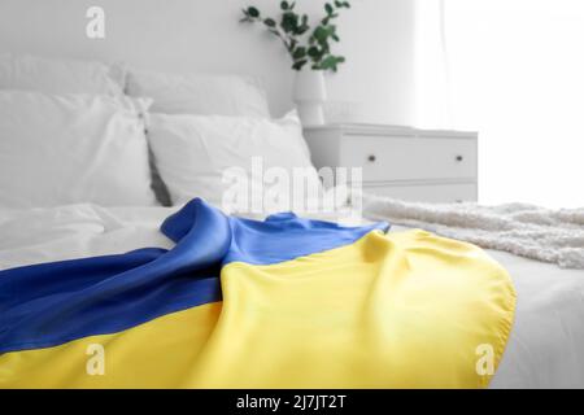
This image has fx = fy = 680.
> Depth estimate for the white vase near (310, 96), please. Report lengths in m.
Roughly 3.09 meters
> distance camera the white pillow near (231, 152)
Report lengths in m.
Roughly 2.33 meters
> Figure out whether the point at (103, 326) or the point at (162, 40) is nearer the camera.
The point at (103, 326)
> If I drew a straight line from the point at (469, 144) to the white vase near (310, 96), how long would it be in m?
Roughly 0.79 meters
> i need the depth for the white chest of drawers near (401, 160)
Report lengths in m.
Roughly 3.02 meters
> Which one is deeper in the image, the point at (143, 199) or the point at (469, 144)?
The point at (469, 144)
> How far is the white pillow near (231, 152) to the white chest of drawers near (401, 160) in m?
Roughly 0.98 meters
